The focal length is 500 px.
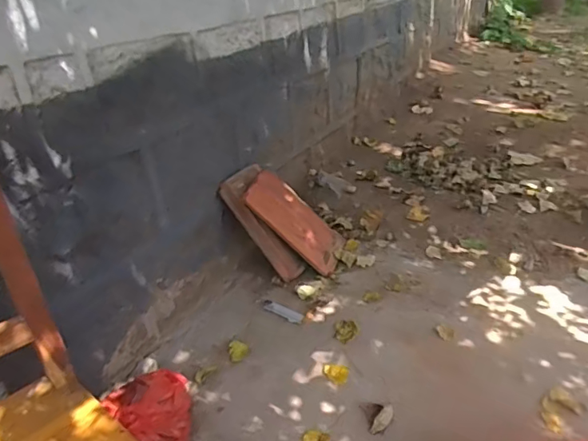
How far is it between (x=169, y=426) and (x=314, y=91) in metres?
1.309

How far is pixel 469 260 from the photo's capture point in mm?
1457

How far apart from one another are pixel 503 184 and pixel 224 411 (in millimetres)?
1282

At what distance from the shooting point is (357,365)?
3.787ft

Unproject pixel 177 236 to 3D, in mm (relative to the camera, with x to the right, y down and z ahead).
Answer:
(-312, 42, 1332)

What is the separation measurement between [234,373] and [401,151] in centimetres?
133.5

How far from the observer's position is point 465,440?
955 millimetres

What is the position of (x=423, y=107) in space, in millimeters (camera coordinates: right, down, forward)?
(672, -586, 2572)

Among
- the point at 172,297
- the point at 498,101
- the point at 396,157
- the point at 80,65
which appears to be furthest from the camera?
the point at 498,101

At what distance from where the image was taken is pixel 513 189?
1.765 m

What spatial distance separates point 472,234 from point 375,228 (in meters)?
0.301

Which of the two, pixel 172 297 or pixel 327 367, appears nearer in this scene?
pixel 327 367

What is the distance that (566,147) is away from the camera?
2035 mm

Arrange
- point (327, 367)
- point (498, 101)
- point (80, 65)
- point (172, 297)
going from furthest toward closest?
point (498, 101)
point (172, 297)
point (327, 367)
point (80, 65)

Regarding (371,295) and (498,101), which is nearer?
(371,295)

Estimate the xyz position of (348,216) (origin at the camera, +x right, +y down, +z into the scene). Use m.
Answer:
(0.187, -0.012, 1.692)

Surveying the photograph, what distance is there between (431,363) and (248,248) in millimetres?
675

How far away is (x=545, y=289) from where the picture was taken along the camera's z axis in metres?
1.311

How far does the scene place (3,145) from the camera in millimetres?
878

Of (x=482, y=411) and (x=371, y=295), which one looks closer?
(x=482, y=411)

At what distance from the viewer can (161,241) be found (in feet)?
4.192

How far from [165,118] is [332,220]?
2.268 ft

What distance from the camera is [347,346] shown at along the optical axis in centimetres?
120.9
